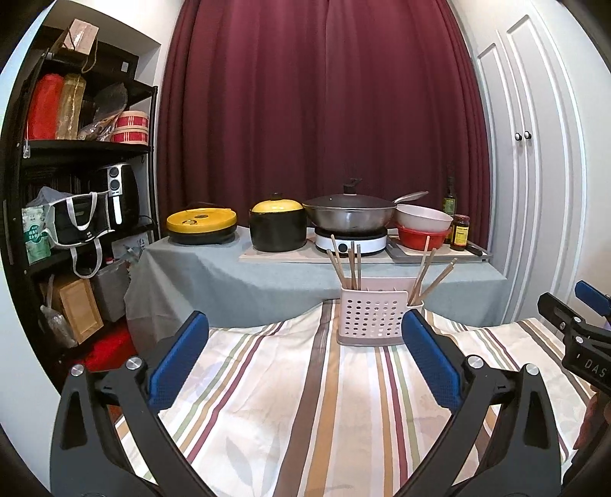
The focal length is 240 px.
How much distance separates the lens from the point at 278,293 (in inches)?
27.43

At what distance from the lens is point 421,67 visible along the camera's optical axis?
34.45 inches

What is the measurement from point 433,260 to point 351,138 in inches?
27.32

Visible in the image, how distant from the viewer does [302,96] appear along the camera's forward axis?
3.387ft

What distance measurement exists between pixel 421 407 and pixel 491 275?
0.58 meters

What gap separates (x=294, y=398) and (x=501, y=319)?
79.8cm

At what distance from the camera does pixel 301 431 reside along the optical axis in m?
0.28

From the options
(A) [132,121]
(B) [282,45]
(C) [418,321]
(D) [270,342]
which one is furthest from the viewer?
(B) [282,45]

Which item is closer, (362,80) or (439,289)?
(439,289)

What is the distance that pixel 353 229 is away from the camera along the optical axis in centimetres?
71.1

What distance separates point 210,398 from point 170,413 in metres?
0.09

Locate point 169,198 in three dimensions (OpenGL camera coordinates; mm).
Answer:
(-765, 275, -1147)

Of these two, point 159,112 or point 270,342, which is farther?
point 159,112

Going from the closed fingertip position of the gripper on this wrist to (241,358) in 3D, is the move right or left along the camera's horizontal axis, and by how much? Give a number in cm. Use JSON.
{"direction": "left", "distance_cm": 14.0}

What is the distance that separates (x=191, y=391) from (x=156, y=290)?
1.786 feet

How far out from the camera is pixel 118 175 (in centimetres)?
76.0

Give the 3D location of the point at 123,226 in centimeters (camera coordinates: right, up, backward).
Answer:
(-79.8, 9.3, -79.9)

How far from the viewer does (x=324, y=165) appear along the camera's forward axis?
3.574ft

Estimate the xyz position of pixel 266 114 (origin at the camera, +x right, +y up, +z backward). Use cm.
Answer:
(-20.1, 67.9, -105.9)

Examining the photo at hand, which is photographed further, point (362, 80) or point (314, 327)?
point (362, 80)

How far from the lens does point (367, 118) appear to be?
1008 mm

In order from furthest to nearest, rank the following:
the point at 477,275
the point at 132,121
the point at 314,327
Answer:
the point at 132,121 > the point at 477,275 > the point at 314,327

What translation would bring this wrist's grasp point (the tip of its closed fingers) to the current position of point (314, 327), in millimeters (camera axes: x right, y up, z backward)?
(23, -170, -447)

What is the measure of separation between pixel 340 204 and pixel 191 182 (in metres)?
0.90

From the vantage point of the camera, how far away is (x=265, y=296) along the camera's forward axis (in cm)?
70.4

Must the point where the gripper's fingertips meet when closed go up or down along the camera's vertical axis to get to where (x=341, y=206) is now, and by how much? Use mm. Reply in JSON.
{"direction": "up", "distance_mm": 157}

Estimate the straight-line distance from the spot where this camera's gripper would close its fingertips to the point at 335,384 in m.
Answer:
0.35
